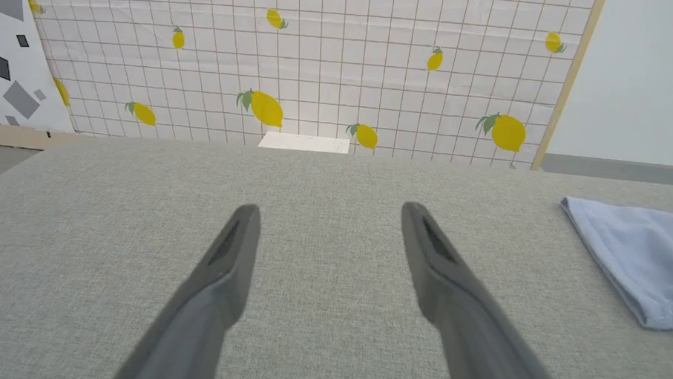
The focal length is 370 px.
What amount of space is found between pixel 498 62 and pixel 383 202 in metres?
0.629

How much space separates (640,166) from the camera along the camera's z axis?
108.6 cm

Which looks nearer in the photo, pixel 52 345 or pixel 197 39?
pixel 52 345

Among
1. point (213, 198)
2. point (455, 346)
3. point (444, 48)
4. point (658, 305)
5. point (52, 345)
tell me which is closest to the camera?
point (455, 346)

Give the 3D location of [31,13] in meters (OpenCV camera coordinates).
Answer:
(-0.733, -0.424, 0.801)

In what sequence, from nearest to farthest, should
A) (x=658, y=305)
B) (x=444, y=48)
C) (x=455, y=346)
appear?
(x=455, y=346) < (x=658, y=305) < (x=444, y=48)

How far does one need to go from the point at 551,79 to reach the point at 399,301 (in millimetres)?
776

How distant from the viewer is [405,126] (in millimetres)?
888

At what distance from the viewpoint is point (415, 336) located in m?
0.209

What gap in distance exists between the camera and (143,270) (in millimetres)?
236

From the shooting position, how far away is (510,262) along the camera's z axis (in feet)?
0.868

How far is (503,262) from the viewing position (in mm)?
264

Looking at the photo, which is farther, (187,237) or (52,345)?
(187,237)

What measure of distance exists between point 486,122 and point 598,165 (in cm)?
49.1

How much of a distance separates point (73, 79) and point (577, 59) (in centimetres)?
120.0

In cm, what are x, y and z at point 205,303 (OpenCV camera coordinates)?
(-2.7, 2.4, 7.4)

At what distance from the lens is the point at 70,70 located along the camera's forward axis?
0.879 m

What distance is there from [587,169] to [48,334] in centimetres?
129.1

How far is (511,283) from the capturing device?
0.811 ft

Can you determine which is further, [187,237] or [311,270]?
[187,237]

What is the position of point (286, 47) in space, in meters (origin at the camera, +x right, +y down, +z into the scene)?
(-0.113, -0.323, 0.809)

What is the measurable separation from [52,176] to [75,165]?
26mm

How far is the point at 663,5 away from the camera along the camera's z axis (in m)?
0.856
